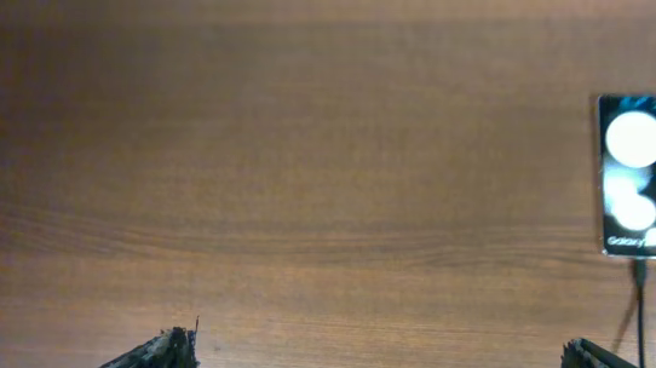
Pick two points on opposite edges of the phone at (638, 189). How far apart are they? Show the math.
True size ≈ 16.6 cm
Edges: (635, 95), (641, 257)
Size in the image = √((641 − 635)² + (257 − 95)²) = 162 px
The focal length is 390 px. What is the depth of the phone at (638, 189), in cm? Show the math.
Depth = focal length × true size ÷ size in the image = 390 × 16.6 ÷ 162 = 40.0 cm
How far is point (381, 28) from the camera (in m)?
0.442
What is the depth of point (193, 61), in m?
0.451
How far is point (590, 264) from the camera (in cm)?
38.0
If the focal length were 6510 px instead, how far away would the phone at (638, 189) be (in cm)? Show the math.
Depth = focal length × true size ÷ size in the image = 6510 × 16.6 ÷ 162 = 667.1 cm
